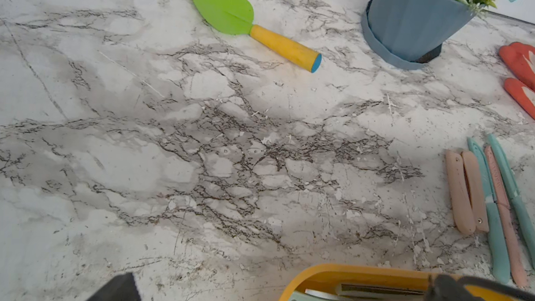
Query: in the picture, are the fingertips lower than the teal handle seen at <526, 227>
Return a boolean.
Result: True
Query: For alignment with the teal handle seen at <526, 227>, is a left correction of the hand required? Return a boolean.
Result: False
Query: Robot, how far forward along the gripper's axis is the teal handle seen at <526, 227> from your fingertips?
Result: About 9 inches
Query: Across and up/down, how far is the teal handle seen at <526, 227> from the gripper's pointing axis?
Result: 13 inches right, then 8 inches down
